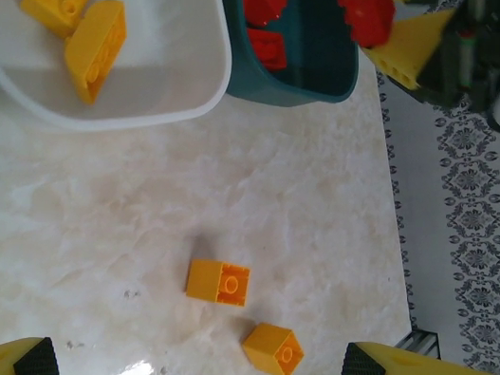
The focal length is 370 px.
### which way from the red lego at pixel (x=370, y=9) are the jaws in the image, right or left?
left

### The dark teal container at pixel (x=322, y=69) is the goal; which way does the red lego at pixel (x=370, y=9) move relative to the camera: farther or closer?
farther

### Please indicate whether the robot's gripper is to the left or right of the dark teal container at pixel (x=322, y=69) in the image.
left

